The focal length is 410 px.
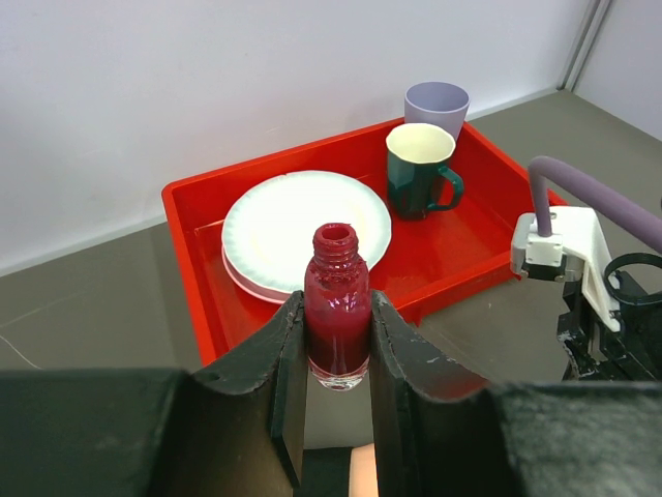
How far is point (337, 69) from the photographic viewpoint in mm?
596

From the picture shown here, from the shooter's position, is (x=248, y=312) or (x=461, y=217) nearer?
(x=248, y=312)

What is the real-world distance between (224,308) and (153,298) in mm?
95

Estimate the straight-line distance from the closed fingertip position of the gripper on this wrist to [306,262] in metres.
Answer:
0.34

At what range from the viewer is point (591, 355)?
9.35 inches

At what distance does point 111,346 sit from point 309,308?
1.410 feet

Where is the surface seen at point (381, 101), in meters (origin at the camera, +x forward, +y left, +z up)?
(0.672, -0.075, 0.245)

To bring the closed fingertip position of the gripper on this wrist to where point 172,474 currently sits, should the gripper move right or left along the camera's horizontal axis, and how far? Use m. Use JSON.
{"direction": "left", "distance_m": 0.017}

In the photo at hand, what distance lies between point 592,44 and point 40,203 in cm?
96.9

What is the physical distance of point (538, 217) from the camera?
212 mm

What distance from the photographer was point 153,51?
0.47m

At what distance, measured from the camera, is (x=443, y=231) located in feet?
1.81

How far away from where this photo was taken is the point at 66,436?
3.1 centimetres

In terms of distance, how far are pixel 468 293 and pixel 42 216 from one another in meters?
0.56

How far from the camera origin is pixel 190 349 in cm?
45.0

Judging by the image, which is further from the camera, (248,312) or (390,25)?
(390,25)

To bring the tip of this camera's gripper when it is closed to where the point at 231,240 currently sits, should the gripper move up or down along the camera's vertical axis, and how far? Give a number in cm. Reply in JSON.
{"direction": "up", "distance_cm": 2.9}

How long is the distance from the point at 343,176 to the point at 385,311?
0.45 m

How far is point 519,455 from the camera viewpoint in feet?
0.10

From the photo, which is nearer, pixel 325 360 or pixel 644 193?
pixel 325 360

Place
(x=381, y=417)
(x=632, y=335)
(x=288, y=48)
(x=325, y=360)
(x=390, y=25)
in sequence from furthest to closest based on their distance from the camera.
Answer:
1. (x=390, y=25)
2. (x=288, y=48)
3. (x=632, y=335)
4. (x=325, y=360)
5. (x=381, y=417)

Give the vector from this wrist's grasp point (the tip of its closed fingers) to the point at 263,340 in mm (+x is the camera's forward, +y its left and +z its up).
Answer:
(-50, 19, -3)

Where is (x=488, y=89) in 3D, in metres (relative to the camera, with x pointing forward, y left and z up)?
(0.763, -0.290, 0.303)

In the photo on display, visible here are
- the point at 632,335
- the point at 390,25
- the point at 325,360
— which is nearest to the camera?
the point at 325,360

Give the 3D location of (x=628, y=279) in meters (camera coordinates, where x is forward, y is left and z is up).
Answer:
(0.270, -0.197, -0.020)

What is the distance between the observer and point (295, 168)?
57.4 centimetres

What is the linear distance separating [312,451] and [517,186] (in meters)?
0.40
